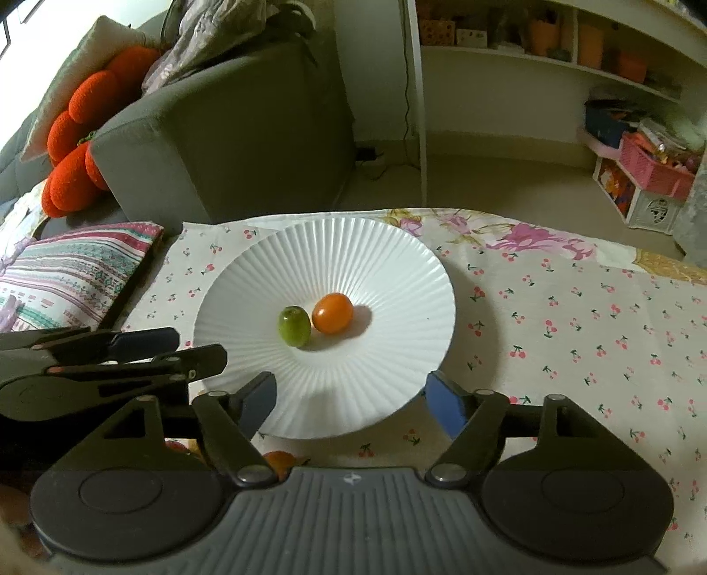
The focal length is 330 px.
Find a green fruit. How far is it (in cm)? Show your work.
Pixel: (293, 325)
Opposite edges: (290, 306), (299, 348)
Span in pixels = √((299 - 290)² + (348 - 306)²) = 43 px
Real span ≈ 3.5 cm
Depth = focal length × real span / span in pixels = 330 × 3.5 / 43 = 26.9 cm
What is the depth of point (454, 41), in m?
0.704
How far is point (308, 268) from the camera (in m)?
0.313
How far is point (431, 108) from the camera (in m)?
1.014
